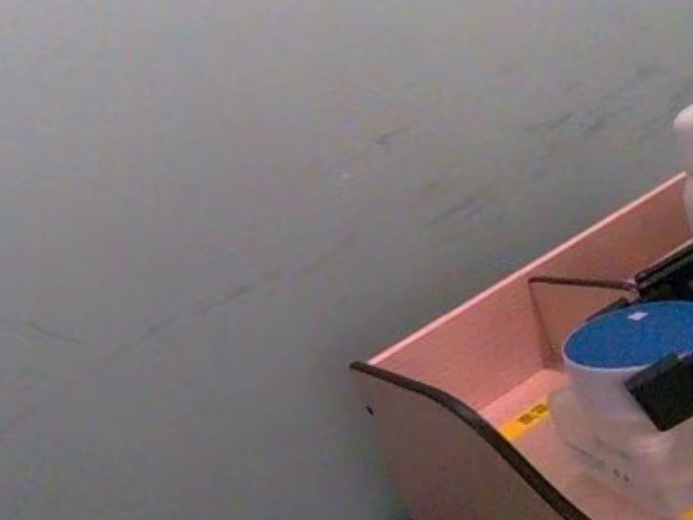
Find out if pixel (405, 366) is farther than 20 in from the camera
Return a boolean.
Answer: false
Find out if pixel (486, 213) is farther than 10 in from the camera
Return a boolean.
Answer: true
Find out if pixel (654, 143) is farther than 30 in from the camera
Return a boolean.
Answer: false
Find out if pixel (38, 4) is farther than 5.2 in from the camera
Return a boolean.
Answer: true
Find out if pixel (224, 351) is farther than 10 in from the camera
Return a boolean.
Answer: true
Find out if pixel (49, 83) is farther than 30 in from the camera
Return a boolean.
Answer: false
